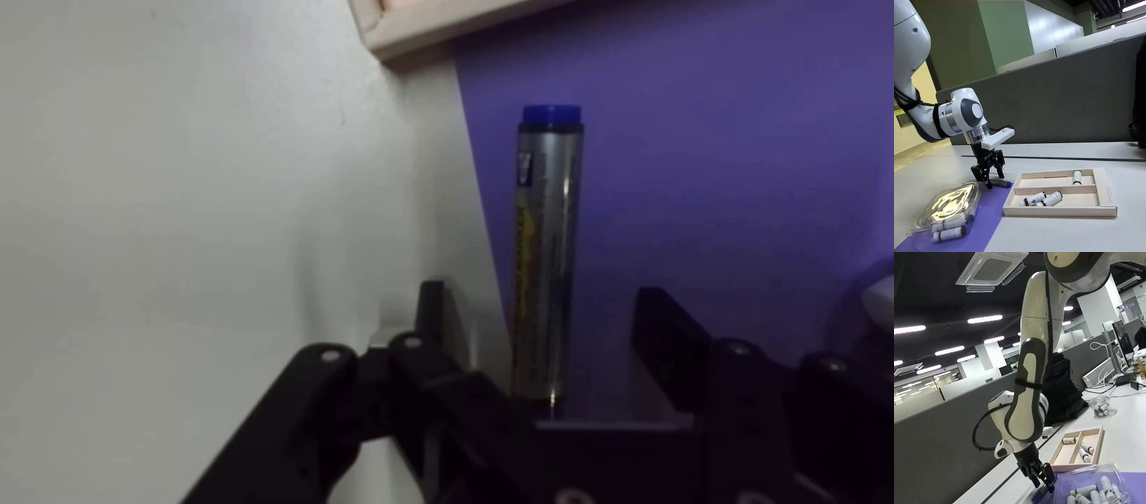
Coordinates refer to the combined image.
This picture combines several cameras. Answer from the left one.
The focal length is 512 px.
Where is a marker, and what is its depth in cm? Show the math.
Pixel: (548, 265)
Edges: (537, 401), (551, 105)
Size in the image = sqrt((551 - 537)^2 + (401 - 105)^2) = 296 px
Real size ≈ 8.9 cm
Depth = focal length * real size / size in the image = 512 * 8.9 / 296 = 15.4 cm
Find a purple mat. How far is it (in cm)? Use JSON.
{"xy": [698, 153], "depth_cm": 16.3}
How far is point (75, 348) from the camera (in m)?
0.178
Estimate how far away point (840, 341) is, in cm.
17.1
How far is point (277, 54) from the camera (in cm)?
15.5
